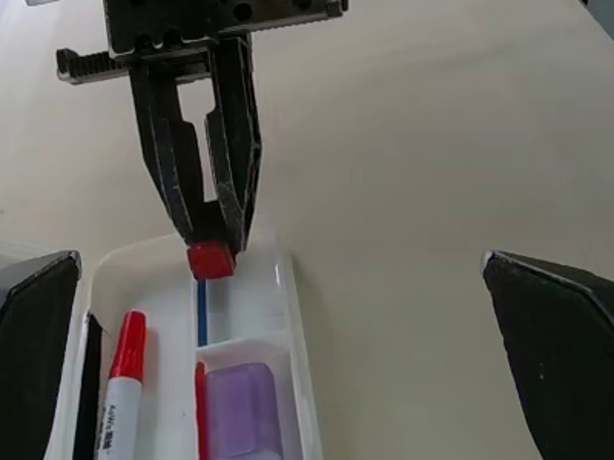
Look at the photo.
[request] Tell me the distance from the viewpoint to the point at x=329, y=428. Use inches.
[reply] 8.3 inches
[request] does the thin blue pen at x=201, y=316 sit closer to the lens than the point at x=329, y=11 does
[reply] no
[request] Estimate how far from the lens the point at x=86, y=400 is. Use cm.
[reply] 22.5 centimetres
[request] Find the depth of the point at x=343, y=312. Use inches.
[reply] 9.4 inches
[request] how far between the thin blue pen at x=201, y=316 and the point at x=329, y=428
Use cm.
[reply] 7.1 centimetres
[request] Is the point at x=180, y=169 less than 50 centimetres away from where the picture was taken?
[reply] yes
